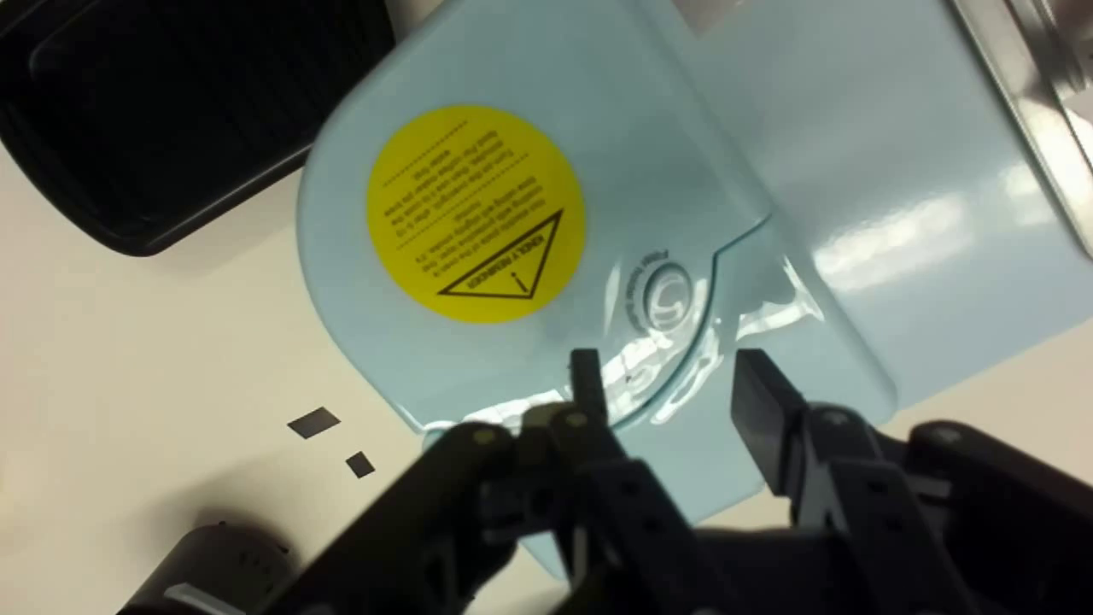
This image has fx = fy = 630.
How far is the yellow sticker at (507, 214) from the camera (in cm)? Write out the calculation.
Actual span ≈ 6.4 cm
Opposite edges: (366, 214), (584, 214)
Apparent span = 584 − 366 = 218 px
Distance = focal length × actual span ÷ apparent span = 630 × 6.4 ÷ 218 = 18.5 cm
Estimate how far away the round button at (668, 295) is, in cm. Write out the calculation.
Actual span ≈ 2.0 cm
Opposite edges: (668, 264), (668, 330)
Apparent span = 330 − 264 = 66 px
Distance = focal length × actual span ÷ apparent span = 630 × 2.0 ÷ 66 = 19.1 cm
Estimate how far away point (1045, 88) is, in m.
0.154
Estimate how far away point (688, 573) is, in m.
0.077
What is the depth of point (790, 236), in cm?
17.5
